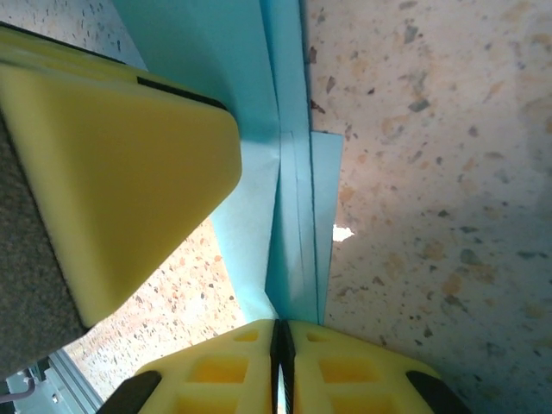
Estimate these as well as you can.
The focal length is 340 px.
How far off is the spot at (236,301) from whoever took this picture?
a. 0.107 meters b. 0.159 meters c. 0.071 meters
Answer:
a
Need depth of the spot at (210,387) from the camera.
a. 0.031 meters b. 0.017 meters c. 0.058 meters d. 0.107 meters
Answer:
c
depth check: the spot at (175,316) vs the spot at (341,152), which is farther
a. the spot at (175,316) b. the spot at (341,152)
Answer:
a
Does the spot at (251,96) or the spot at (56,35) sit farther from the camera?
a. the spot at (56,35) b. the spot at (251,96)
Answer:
a
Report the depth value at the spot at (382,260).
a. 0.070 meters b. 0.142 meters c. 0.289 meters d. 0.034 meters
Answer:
a
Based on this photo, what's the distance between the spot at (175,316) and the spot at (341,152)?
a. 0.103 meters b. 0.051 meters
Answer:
a
